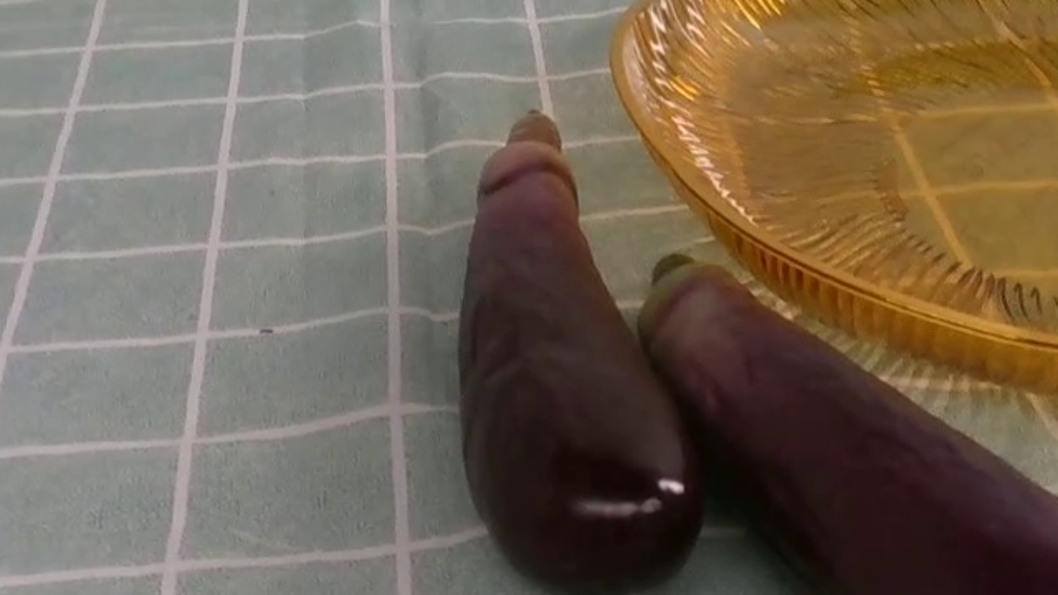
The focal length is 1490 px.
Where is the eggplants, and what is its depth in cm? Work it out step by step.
Location: (571, 390)
Edge pixels: (460, 406), (633, 330)
Apparent span = sqrt((633 - 460)^2 + (406 - 330)^2) = 189 px
Real span: about 3.6 cm
Distance = focal length * real span / apparent span = 1490 * 3.6 / 189 = 28.4 cm
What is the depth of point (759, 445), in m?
0.274
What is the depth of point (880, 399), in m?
0.269
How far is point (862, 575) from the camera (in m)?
0.249
